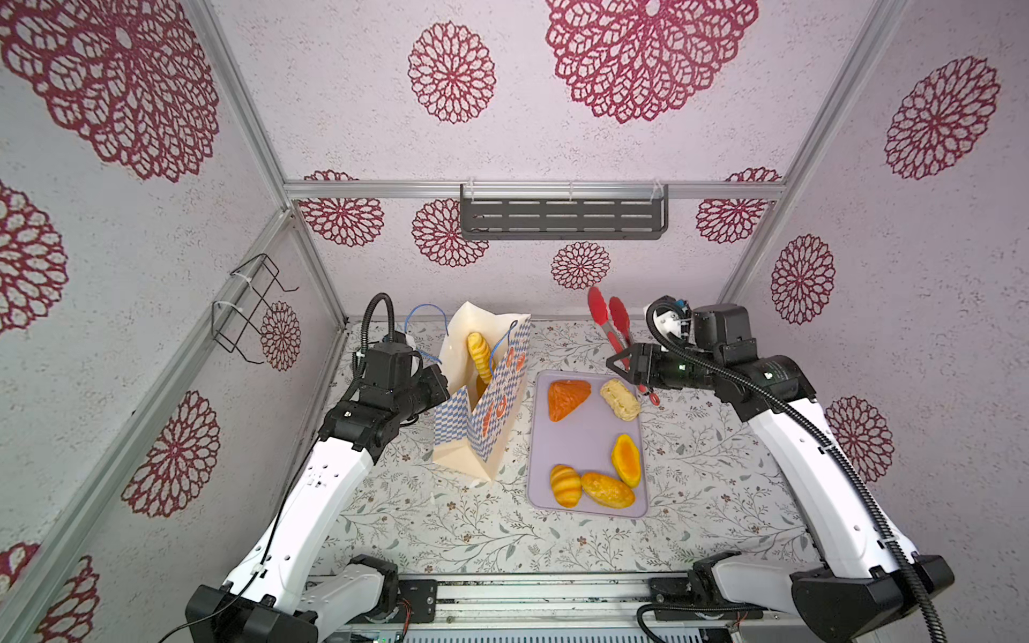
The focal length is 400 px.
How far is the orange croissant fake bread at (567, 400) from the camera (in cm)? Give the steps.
Opposite edges: (547, 400), (587, 400)
True size ≈ 9.8 cm
Size in the image = 587 − 547 = 40 px
Depth = focal length × true size ÷ size in the image = 400 × 9.8 ÷ 40 = 98.0 cm
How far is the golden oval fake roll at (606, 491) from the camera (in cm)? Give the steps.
Opposite edges: (580, 479), (633, 503)
True size ≈ 11.6 cm
Size in the image = √((633 − 580)² + (503 − 479)²) = 58 px
Depth = focal length × true size ÷ size in the image = 400 × 11.6 ÷ 58 = 80.0 cm
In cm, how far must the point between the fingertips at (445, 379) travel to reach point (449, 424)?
9.1
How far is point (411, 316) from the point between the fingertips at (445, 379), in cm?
13.7
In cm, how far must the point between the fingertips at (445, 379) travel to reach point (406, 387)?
18.7
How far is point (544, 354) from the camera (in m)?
1.16
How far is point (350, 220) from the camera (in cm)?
102.5
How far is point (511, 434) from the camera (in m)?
0.99
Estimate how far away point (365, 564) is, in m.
0.66
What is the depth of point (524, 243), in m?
1.09
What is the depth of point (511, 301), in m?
1.25
